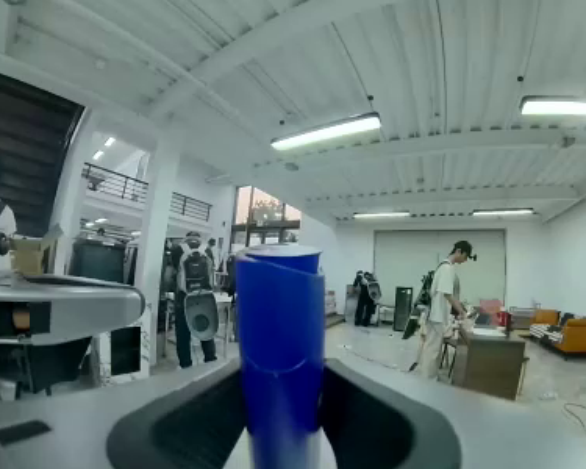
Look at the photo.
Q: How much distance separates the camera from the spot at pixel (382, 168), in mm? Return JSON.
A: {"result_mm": 3724}
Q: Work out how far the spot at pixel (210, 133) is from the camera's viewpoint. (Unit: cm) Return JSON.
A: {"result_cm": 306.5}
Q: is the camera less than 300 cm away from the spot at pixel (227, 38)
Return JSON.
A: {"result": true}
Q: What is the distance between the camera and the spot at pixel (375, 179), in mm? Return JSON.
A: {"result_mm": 4142}
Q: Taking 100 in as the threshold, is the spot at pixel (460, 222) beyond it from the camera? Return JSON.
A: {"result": true}
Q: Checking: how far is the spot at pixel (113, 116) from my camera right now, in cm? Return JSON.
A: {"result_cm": 219.5}
